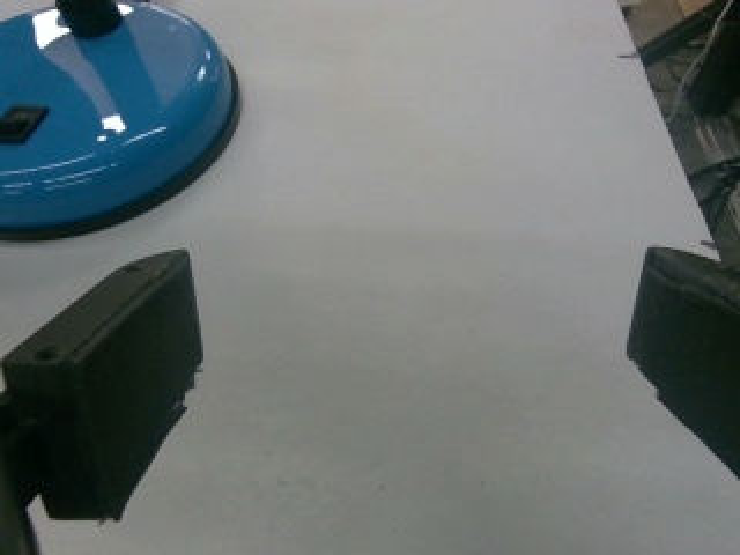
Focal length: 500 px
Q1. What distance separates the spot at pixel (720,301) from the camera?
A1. 7.4 centimeters

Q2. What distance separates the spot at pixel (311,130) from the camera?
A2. 22.7 centimeters

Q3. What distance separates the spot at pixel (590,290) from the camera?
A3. 17.2 centimeters

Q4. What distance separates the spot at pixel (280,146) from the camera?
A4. 22.1 centimeters

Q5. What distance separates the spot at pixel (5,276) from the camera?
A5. 18.5 centimeters

